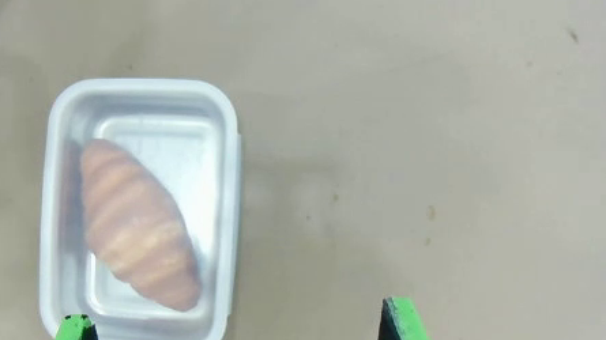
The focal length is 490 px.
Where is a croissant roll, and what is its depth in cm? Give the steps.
Pixel: (135, 225)
Endpoints: (82, 173), (200, 292)
Size in the image = √((200 − 82)² + (292 − 173)²) = 168 px
Real size ≈ 12.7 cm
Depth = focal length × real size ÷ size in the image = 490 × 12.7 ÷ 168 = 37.0 cm
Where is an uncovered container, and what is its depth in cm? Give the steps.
Pixel: (173, 123)
Endpoints: (43, 214), (237, 223)
Size in the image = √((237 − 43)² + (223 − 214)²) = 194 px
Real size ≈ 14.6 cm
Depth = focal length × real size ÷ size in the image = 490 × 14.6 ÷ 194 = 36.9 cm
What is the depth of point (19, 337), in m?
0.396
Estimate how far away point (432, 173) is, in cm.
37.8
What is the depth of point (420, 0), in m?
0.377
